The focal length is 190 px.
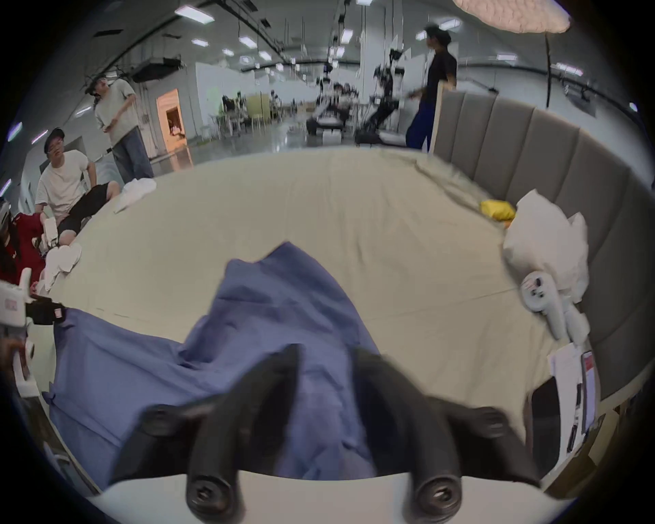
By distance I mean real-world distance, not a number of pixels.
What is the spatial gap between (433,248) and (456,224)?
0.115 metres

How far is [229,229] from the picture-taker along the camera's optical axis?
1.052 ft

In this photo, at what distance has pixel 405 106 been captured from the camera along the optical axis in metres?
2.618

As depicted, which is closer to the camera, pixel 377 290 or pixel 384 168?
pixel 377 290

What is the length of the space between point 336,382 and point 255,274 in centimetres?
15.7

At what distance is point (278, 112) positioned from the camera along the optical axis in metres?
4.582

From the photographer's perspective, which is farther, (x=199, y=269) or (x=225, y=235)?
(x=225, y=235)

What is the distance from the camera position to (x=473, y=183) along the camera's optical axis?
48.9cm

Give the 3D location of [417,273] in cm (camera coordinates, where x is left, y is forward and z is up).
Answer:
(-12.4, 24.9, -1.6)

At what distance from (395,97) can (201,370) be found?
102.56 inches

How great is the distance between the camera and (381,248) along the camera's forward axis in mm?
282

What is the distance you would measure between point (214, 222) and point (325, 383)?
13.66 inches

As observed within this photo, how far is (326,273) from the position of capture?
234mm

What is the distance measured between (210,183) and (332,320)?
0.560 metres

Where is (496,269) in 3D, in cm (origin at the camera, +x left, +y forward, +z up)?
(-28.8, 24.9, -1.2)

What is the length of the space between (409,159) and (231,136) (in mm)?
5521

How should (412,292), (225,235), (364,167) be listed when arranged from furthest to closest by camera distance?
(364,167) > (225,235) > (412,292)

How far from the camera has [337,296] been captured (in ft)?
0.705

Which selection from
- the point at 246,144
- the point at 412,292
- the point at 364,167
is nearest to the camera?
the point at 412,292

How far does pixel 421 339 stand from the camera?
18.5 cm

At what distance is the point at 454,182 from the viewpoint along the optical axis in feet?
1.537

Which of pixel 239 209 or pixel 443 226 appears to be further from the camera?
pixel 239 209

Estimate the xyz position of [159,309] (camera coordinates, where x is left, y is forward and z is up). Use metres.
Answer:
(0.241, 0.202, -0.067)
